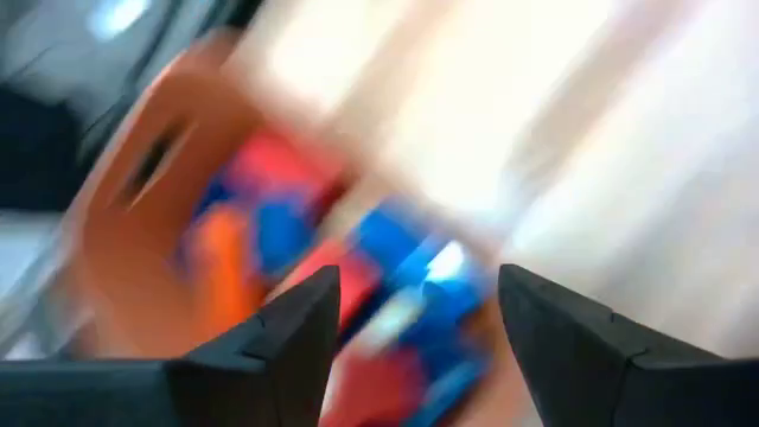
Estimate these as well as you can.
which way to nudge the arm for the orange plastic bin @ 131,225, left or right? left
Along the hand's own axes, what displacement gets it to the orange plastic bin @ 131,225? left: 15.0 cm; down: 2.2 cm; forward: 10.0 cm
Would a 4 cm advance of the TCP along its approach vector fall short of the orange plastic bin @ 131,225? yes
